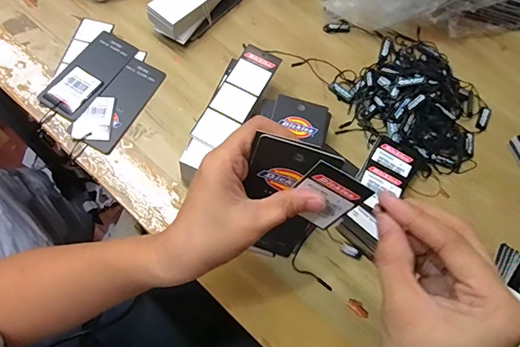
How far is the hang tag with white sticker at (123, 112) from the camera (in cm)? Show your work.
Edge pixels: (147, 63), (86, 144)
Real size ≈ 10.4 cm
Size in the image = √((147 − 86)² + (144 − 63)²) = 101 px
Focal length ≈ 390 px
Distance = focal length × real size ÷ size in the image = 390 × 10.4 ÷ 101 = 40.2 cm
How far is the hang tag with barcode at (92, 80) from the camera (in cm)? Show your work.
Edge pixels: (120, 39), (52, 111)
Real size ≈ 10.5 cm
Size in the image = √((120 − 52)² + (111 − 39)²) = 99 px
Distance = focal length × real size ÷ size in the image = 390 × 10.5 ÷ 99 = 41.4 cm
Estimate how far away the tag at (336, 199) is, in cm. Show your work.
Edge pixels: (304, 219), (348, 174)
Real size ≈ 3.9 cm
Size in the image = √((348 − 304)² + (219 − 174)²) = 63 px
Distance = focal length × real size ÷ size in the image = 390 × 3.9 ÷ 63 = 24.1 cm
